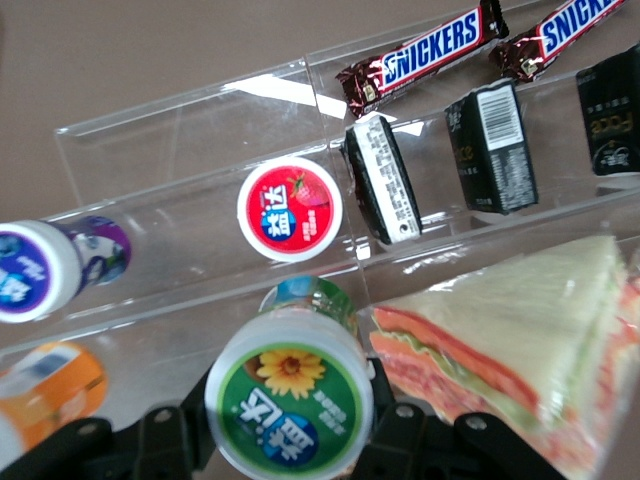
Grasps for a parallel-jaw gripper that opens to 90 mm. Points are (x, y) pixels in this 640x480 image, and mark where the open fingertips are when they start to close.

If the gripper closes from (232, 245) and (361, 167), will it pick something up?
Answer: Yes

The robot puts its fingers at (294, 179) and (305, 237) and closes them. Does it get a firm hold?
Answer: No

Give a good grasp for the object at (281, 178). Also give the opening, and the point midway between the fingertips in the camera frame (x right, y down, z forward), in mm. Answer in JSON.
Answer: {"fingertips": [[287, 145], [304, 270]], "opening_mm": 75, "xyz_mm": [-17, -19, 228]}

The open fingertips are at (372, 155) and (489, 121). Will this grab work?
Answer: No

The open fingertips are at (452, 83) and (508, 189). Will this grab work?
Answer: No

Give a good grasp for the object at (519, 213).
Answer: [[435, 158], [534, 148]]

